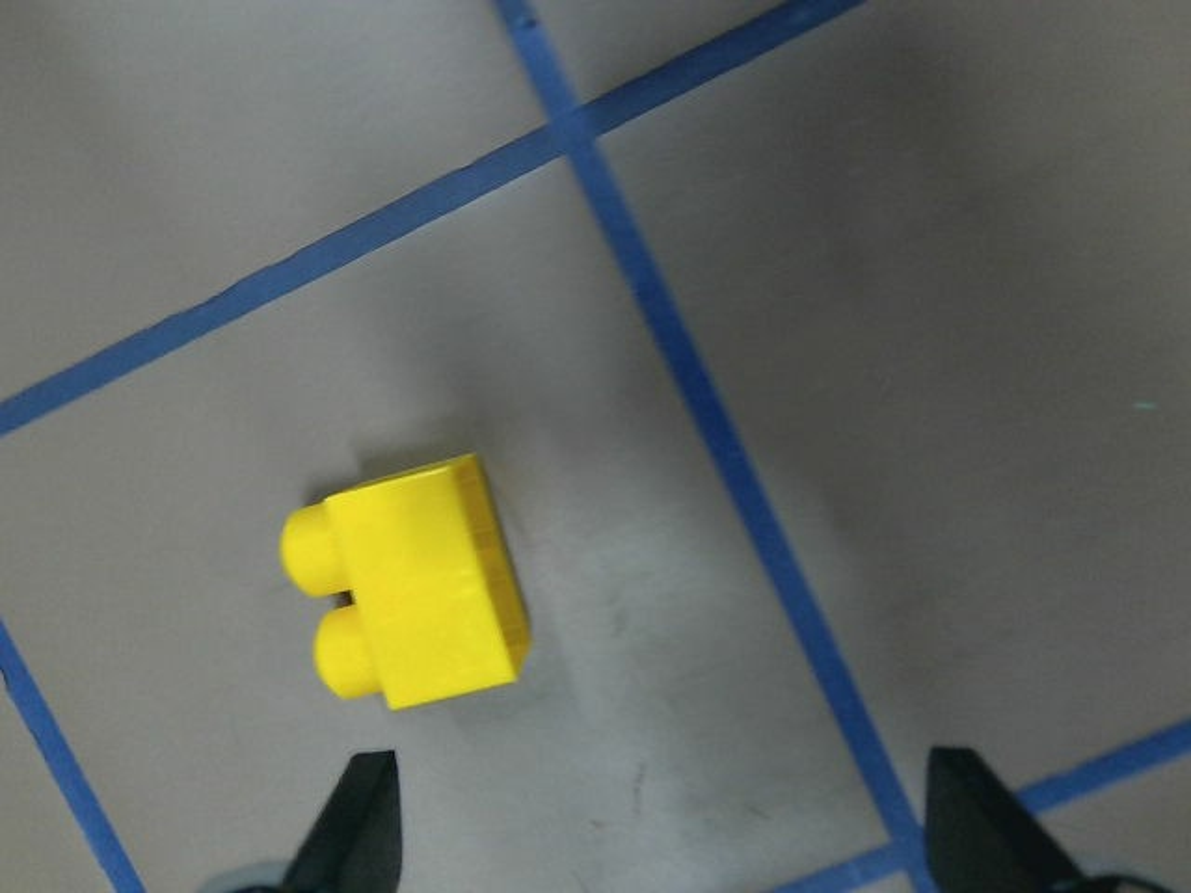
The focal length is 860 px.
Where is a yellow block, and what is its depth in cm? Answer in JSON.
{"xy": [432, 627], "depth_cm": 23.7}
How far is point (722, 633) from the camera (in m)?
0.265
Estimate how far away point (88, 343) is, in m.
0.267
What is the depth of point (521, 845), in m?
0.276
